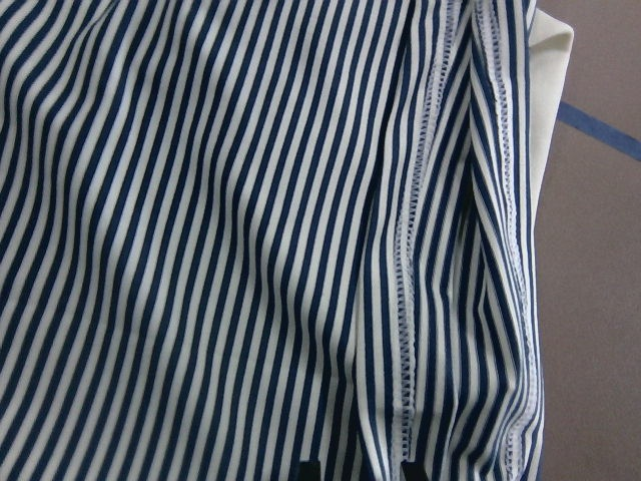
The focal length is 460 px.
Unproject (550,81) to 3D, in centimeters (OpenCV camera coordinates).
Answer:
(10.4, -7.2, 21.1)

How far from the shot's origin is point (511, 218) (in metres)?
0.178

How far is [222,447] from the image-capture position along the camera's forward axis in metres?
0.159

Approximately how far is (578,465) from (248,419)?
13.6 centimetres

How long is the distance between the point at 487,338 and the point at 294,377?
71 millimetres

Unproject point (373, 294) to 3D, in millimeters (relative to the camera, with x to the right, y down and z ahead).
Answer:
(19, 20, 169)

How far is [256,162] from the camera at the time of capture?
0.175m

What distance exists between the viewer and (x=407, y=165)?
0.183 metres

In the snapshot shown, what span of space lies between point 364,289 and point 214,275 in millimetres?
55

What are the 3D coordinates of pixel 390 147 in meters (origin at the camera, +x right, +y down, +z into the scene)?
(0.027, -0.036, 0.183)

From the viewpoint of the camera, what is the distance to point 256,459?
16.0 cm

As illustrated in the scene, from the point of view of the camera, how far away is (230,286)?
17.0 centimetres

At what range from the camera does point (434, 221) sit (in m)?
0.180

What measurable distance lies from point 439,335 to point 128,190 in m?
0.124

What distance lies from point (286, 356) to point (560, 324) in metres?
0.119

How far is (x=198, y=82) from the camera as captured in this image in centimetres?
17.8

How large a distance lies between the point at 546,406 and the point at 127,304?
0.553ft

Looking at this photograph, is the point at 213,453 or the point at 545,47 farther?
the point at 545,47

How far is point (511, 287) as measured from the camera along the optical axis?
167 millimetres

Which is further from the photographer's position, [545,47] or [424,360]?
[545,47]

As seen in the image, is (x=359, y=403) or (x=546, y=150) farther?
(x=546, y=150)
